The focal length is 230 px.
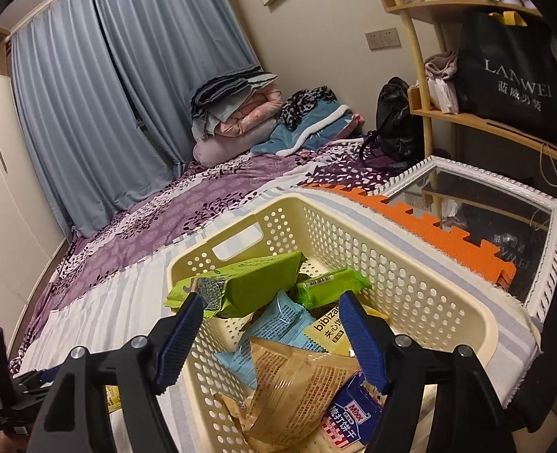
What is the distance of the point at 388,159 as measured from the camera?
761 mm

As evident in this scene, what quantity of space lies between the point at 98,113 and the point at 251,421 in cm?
174.2

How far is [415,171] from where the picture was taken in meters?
0.480

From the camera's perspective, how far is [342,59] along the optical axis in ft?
3.026

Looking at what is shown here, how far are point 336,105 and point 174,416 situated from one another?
53.64 inches

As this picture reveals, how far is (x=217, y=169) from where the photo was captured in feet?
4.381

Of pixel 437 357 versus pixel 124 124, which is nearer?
pixel 437 357

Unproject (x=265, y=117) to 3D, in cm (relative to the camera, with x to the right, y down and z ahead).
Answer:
(-7.3, -65.7, 128.7)

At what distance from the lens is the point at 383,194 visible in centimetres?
45.2

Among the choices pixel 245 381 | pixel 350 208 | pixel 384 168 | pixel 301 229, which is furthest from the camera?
pixel 384 168

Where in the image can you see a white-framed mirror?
(498,219)

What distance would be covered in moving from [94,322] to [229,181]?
84.9 cm

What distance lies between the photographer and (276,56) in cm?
131.7

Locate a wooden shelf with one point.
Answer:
(479,117)

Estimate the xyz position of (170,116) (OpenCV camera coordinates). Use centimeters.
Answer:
(-74.3, -77.1, 136.4)

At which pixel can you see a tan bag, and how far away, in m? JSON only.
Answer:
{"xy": [294, 392], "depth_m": 0.119}

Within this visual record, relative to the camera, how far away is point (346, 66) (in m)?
0.934

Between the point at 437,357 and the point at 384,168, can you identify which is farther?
the point at 384,168

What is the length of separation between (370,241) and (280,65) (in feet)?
5.356

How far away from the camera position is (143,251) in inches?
30.95

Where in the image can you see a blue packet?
(272, 336)

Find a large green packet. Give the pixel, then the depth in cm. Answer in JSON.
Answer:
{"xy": [256, 282], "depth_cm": 20.1}

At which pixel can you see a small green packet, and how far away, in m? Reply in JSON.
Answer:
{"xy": [330, 281], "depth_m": 0.216}
